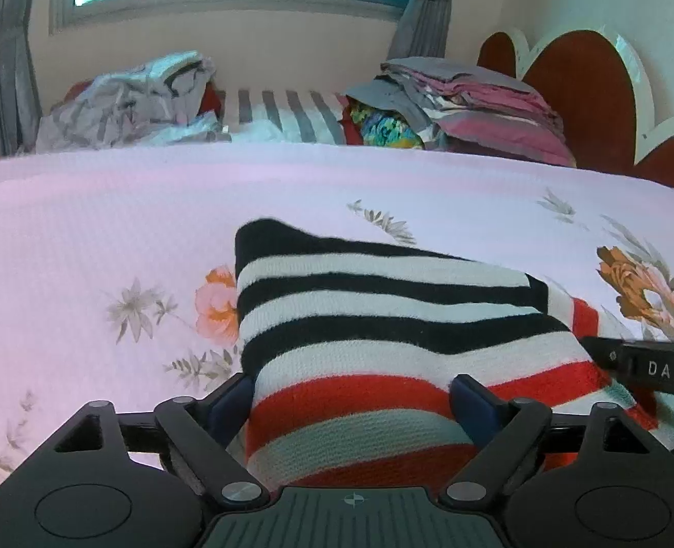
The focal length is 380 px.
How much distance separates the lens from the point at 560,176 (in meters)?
0.434

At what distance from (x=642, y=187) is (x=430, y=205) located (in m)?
0.454

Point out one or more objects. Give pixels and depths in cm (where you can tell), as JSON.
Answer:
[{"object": "pink floral bedspread", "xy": [73, 222], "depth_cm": 25.0}, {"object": "small knitted garment", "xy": [396, 324]}, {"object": "red headboard", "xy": [586, 94], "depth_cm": 98.4}]

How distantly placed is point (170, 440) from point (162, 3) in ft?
5.561

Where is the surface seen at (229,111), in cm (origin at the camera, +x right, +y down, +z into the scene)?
(-38.5, -57.7, 124.0)

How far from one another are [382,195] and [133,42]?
1.514 m

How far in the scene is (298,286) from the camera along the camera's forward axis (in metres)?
0.170

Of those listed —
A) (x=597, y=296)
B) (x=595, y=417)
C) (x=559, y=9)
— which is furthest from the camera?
(x=559, y=9)

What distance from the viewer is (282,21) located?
1323 millimetres

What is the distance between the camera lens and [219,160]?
0.340m

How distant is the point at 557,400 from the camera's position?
0.459ft

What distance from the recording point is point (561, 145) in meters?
0.854

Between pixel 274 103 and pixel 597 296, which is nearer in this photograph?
pixel 597 296

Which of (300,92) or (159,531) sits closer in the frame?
(159,531)

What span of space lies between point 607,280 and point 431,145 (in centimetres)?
62.9

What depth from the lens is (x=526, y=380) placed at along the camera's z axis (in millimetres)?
147

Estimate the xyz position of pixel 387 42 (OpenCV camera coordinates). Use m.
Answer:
(0.211, -1.033, 1.472)

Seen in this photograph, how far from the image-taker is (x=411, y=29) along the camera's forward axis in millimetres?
1397
